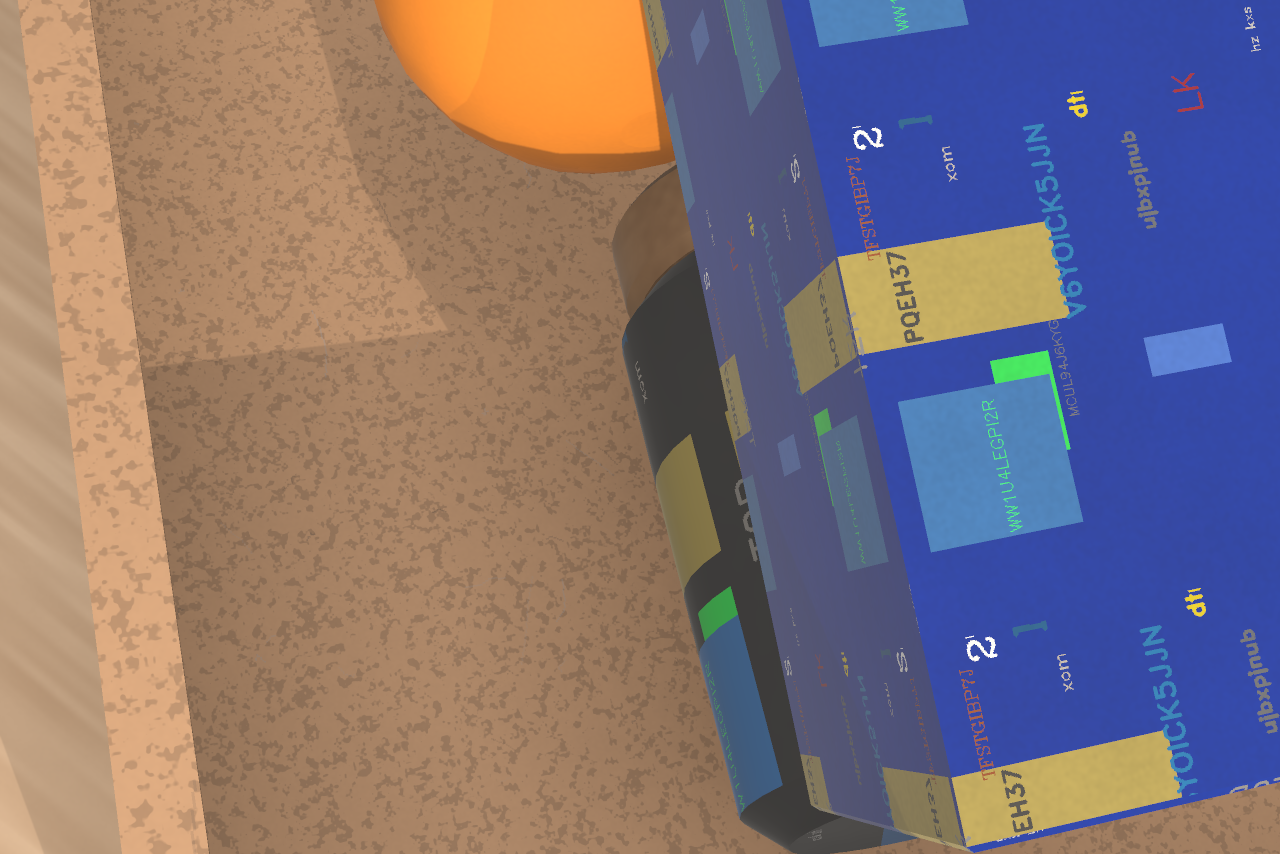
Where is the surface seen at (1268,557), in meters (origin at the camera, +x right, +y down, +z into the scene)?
(0.062, 0.013, 0.177)

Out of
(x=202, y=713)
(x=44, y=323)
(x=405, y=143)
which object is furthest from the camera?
(x=405, y=143)

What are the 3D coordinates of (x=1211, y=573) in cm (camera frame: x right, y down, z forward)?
(5.6, 1.4, 17.6)

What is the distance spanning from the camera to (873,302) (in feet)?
0.57

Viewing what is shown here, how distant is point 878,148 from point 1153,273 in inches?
1.19

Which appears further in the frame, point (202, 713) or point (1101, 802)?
point (202, 713)

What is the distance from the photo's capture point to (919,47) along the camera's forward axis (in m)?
0.18

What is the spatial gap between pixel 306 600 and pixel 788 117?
145mm

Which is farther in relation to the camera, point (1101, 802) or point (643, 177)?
point (643, 177)

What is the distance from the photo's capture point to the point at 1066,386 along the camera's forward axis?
17.7 cm

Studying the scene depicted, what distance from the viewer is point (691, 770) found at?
0.969 ft

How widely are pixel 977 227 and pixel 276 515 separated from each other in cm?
15.8

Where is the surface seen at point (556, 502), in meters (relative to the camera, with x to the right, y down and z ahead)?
(-0.014, 0.013, 0.310)

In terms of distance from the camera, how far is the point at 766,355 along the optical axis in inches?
8.27

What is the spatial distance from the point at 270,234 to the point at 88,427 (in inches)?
5.86

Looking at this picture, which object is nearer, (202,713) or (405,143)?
(202,713)

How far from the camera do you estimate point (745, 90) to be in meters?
0.20

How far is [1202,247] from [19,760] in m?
0.19

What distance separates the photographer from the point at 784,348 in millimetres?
201

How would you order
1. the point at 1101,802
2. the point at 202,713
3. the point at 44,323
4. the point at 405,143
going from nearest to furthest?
the point at 1101,802 < the point at 202,713 < the point at 44,323 < the point at 405,143

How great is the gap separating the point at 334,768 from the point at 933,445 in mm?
144

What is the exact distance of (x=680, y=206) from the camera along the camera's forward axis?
28.3 centimetres

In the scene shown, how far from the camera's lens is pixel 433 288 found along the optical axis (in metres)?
0.32
